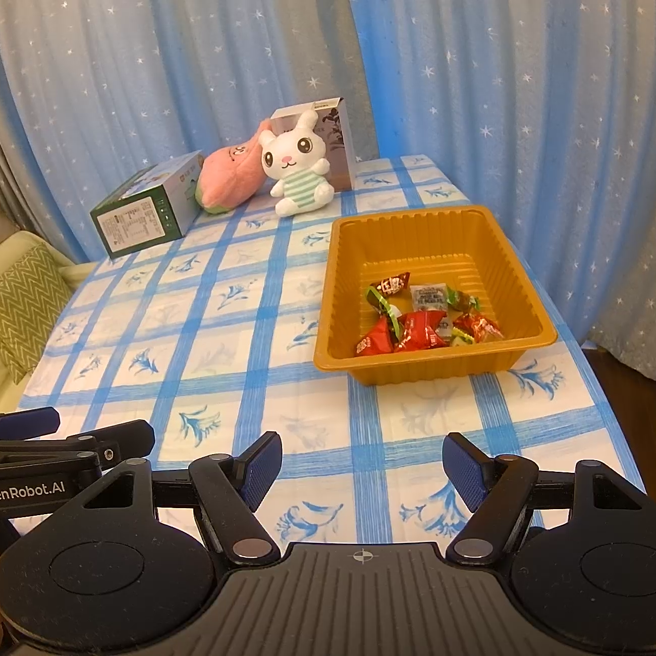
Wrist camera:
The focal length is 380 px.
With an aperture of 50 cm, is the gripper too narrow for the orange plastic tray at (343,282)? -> no
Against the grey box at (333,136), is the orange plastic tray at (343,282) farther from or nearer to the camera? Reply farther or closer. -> closer
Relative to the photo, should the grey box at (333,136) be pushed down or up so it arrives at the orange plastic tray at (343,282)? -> down
